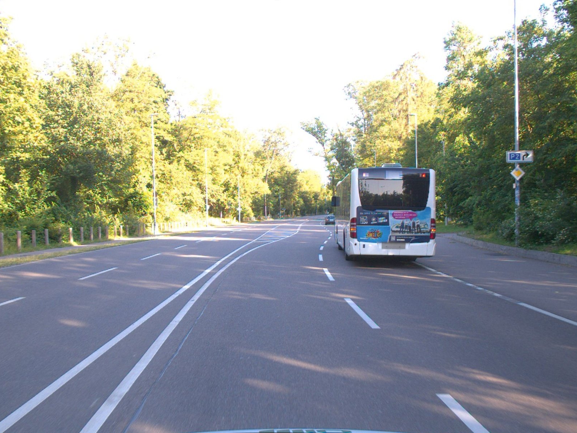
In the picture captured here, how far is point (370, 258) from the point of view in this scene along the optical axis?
17343 millimetres

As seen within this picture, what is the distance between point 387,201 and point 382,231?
2.64 feet

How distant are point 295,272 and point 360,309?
6325 mm

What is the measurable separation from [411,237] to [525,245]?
8.60 metres

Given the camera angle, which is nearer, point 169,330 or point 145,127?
point 169,330

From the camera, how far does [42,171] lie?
3922 centimetres

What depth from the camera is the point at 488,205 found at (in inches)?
1177

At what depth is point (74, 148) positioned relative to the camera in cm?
3767

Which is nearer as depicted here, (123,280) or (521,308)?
(521,308)

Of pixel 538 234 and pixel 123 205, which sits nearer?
pixel 538 234

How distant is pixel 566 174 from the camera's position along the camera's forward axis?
26.2 metres

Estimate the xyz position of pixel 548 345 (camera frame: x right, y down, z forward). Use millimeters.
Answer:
(3207, 1519, 7277)

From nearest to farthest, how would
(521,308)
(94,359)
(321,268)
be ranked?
(94,359), (521,308), (321,268)

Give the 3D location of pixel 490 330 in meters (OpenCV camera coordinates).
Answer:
(2.82, 1.51, 8.19)

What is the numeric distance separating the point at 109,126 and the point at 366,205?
25.7 meters

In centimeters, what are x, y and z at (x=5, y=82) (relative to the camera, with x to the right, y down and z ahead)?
(-1254, -566, 2551)

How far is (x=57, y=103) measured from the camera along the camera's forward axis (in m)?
38.1

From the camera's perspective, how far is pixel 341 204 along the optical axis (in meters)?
24.2

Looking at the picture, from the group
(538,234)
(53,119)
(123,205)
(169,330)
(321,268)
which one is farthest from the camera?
(123,205)

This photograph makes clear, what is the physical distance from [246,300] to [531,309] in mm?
4963

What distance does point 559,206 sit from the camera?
21.2m

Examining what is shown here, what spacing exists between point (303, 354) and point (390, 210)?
34.0 feet

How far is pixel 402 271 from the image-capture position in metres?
16.6
